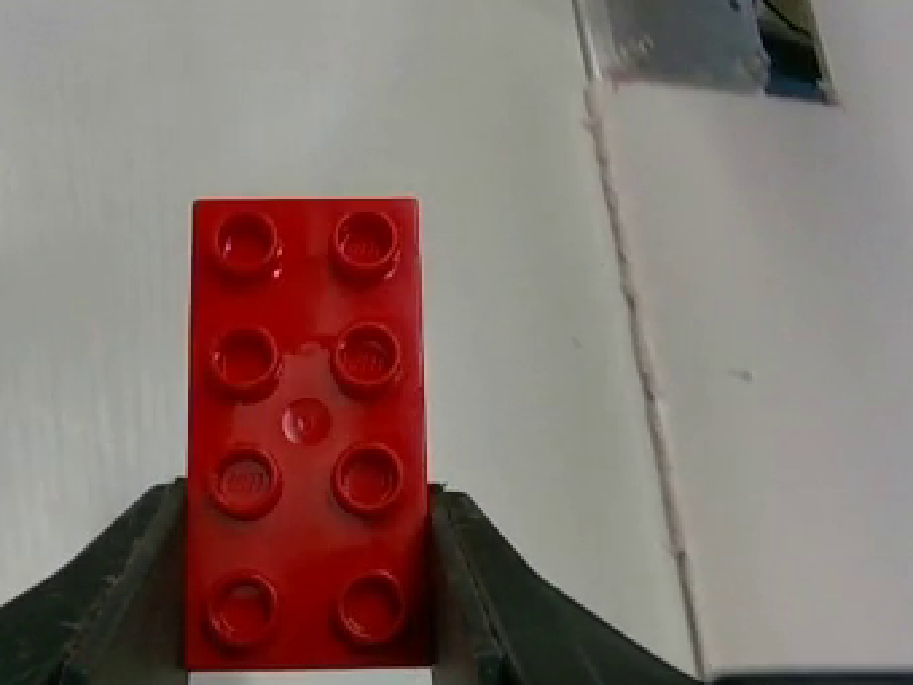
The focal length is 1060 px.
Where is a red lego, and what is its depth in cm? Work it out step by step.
Position in the image: (304, 337)
Opposite edges: (308, 200), (308, 667)
Apparent size = 667 - 200 = 467 px
True size ≈ 6.3 cm
Depth = focal length · true size / apparent size = 1060 · 6.3 / 467 = 14.3 cm
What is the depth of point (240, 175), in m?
0.34
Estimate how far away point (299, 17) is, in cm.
36.8
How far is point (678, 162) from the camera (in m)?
0.41
